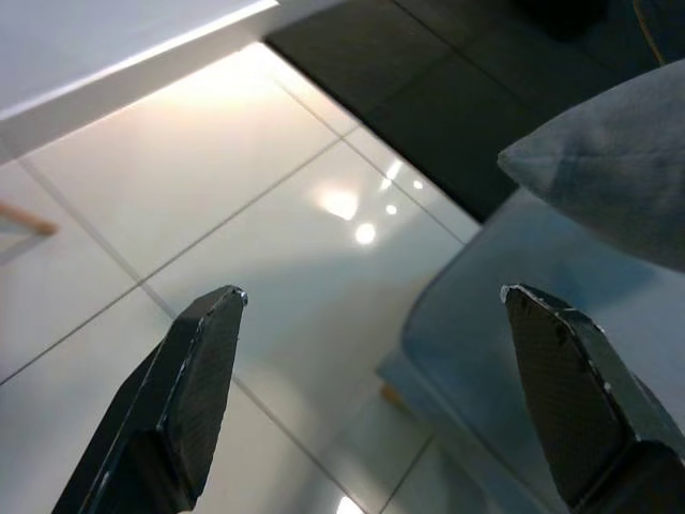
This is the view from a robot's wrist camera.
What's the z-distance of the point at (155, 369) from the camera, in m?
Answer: 0.075 meters
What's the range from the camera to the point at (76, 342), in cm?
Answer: 70.3 centimeters
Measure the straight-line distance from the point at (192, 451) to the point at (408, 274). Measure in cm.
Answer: 85.1 centimeters
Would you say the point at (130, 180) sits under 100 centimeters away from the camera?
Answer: yes
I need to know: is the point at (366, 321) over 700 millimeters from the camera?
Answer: yes
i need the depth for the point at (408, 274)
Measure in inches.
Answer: 35.9 inches
